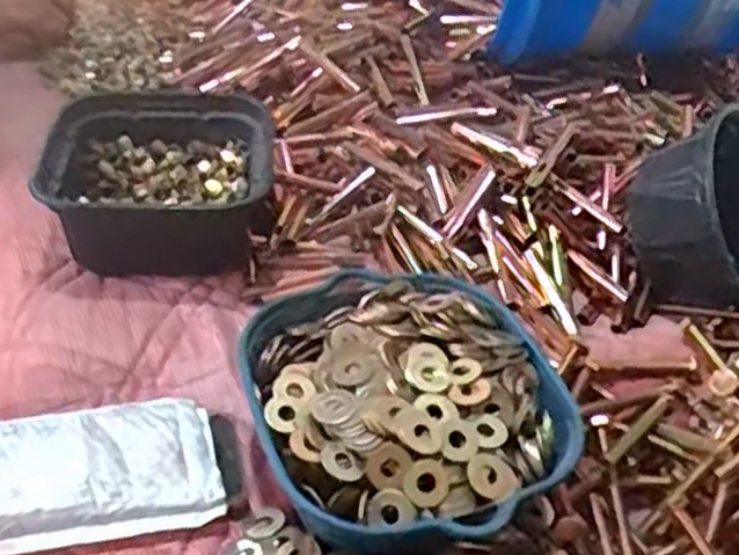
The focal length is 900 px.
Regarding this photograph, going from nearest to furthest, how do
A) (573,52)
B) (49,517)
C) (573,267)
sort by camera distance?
(49,517) → (573,267) → (573,52)

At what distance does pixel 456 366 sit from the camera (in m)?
0.55

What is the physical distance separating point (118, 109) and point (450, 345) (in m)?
0.37

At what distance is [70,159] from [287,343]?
264mm

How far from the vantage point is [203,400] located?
2.018 feet

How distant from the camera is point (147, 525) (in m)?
0.52

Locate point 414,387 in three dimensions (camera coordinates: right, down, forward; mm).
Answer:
(26, 64, 531)

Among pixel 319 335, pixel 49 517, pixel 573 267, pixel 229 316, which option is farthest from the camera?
pixel 573 267

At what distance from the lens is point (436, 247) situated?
0.74 meters

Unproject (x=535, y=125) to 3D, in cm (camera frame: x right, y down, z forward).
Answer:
(15.1, -13.8, 81.0)

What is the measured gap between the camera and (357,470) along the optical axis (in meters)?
0.49

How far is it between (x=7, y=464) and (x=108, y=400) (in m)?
0.09

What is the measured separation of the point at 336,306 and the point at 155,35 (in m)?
0.59

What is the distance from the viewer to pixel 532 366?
0.57 meters

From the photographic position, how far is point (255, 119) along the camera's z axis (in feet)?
2.43

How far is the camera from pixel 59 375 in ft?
1.95

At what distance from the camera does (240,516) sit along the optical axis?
20.95 inches

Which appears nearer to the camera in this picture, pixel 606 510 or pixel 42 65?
pixel 606 510

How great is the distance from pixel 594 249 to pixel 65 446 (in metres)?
0.44

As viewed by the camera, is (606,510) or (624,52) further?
(624,52)

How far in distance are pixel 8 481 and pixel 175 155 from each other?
0.32m

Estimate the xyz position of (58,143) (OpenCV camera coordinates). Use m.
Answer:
(-0.240, -0.104, 0.689)
